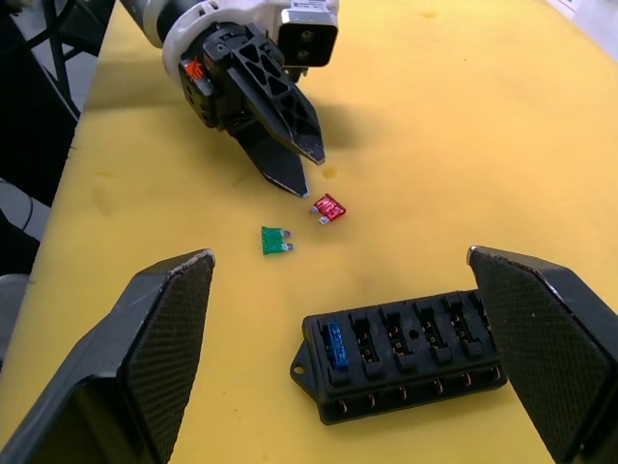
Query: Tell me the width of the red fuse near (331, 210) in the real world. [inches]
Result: approximately 0.7 inches
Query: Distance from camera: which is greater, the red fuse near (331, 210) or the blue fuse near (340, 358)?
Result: the red fuse
